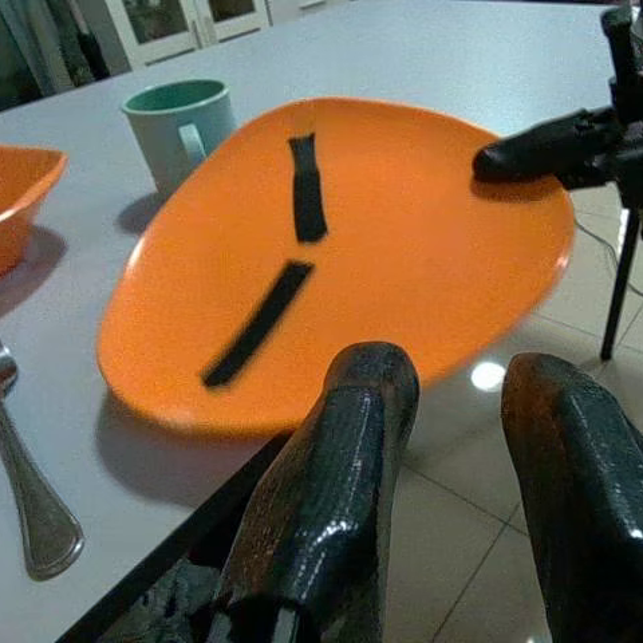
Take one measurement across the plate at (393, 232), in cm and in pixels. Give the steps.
Real size ≈ 22.4 cm
Endpoints: (101, 327), (555, 180)
Size in the image = √((555 − 101)² + (327 − 180)²) = 477 px
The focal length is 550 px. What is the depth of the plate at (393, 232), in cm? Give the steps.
Distance from the camera = focal length × real size ÷ size in the image = 550 × 22.4 ÷ 477 = 25.8 cm
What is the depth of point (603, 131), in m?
0.249
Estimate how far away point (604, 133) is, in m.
0.249
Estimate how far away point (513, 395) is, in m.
0.096
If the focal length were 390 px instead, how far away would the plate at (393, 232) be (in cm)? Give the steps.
Distance from the camera = focal length × real size ÷ size in the image = 390 × 22.4 ÷ 477 = 18.3 cm
